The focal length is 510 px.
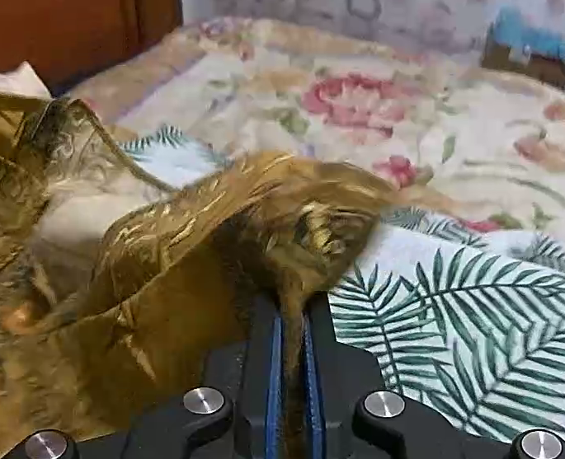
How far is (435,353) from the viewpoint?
0.949 ft

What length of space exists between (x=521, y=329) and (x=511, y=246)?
36.0cm

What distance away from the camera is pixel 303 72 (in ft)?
4.193

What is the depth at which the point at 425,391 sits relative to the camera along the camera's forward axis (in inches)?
10.61

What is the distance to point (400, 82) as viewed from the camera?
1.239m

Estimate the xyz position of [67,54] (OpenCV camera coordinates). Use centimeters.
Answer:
(-56.1, -44.0, 117.6)

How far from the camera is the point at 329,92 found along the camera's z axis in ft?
3.895

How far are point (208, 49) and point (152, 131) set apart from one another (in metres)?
0.438

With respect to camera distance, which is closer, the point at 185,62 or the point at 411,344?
the point at 411,344

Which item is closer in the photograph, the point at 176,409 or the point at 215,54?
the point at 176,409

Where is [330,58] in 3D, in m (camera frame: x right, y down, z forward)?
(0.133, -0.471, 1.349)

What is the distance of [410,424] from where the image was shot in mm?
75

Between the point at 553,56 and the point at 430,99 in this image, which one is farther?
the point at 553,56

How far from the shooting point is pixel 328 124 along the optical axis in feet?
3.516

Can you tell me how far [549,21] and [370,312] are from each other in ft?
6.125

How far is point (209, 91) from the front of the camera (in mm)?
1156

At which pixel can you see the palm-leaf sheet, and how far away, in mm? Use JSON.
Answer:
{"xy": [475, 325], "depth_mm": 303}

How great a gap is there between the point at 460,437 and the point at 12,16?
122.4cm
